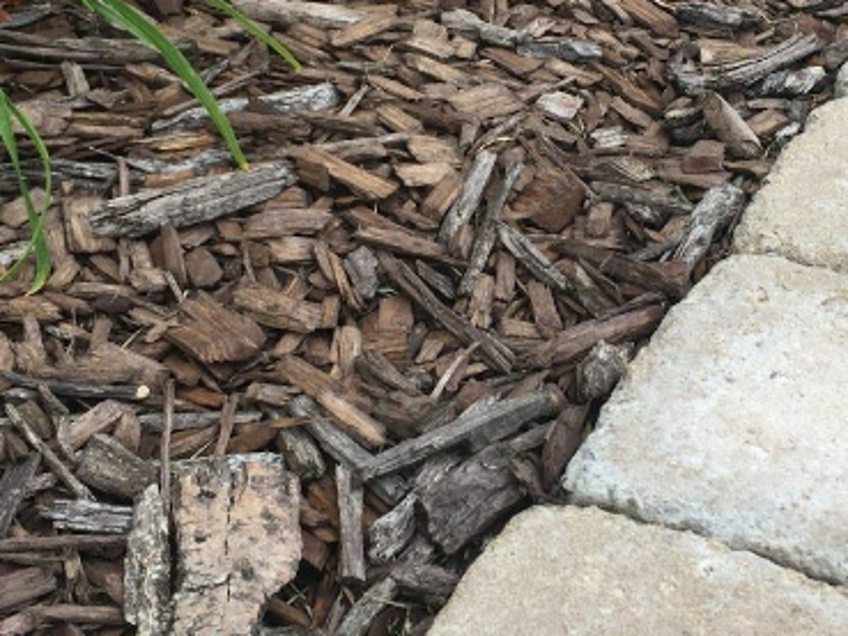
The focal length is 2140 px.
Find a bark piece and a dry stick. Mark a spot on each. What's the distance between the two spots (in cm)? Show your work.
Bark piece: pixel (210, 600), depth ≈ 62.6 cm
Dry stick: pixel (467, 430), depth ≈ 69.3 cm
Difference in the image plane ≈ 8.4 cm
Depth difference = 69.3 - 62.6 = 6.7 cm
Distance = √(difference in the image plane² + depth difference²) = √(8.4² + 6.7²) = 10.7 cm
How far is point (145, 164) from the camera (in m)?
0.78
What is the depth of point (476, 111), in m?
0.84
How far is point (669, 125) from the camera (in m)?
0.86
